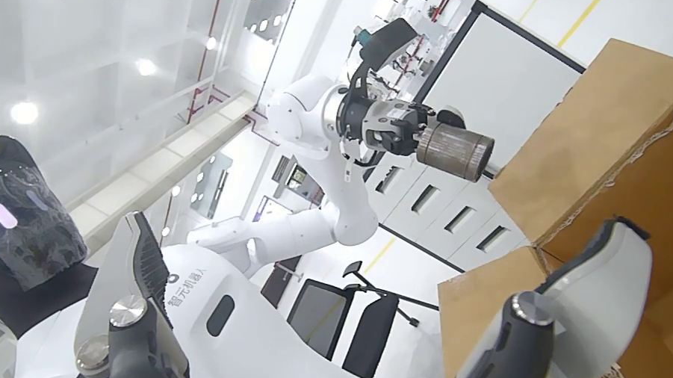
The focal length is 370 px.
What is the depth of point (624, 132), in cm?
36.1
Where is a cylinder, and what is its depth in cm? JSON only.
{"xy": [459, 152], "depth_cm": 39.7}
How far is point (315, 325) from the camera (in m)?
1.87
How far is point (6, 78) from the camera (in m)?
3.33
